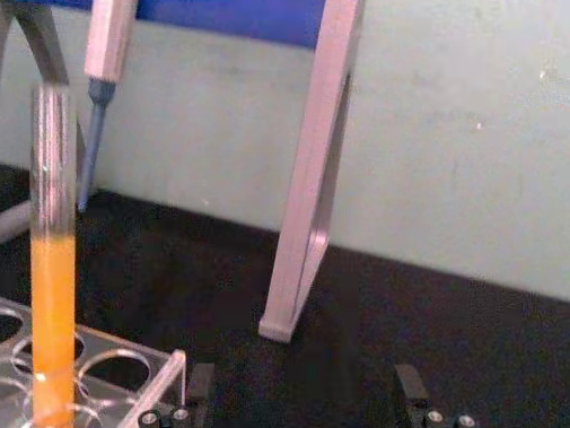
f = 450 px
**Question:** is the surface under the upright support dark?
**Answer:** Yes, the surface is black.

**Question:** For pixel (x=254, y=120) and pixel (x=47, y=274), whose distance to the camera is larger?
**Answer:** Of pixel (x=254, y=120) and pixel (x=47, y=274), the camera is farther from pixel (x=254, y=120).

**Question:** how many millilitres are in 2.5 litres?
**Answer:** 2.5 litres is 2,500 millilitres.

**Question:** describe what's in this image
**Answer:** A clear tube of orange liquid stands in a transparent rack on a black surface, with a blue-tipped tool hanging behind it and a pinkish-grey upright support near the middle against a pale wall.

**Question:** Find the real distance, not the image one, between the test tube at (x=53, y=272) and pixel (x=212, y=225).
**Answer:** As the crow flies, the test tube at (x=53, y=272) to pixel (x=212, y=225) is 29.6 cm.

**Question:** Along the viewing direction, how far away is the test tube at (x=53, y=272)?
**Answer:** Measured from the camera, the test tube at (x=53, y=272) is 19.8 cm away.

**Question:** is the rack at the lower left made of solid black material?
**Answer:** No, it's clear and see-through.

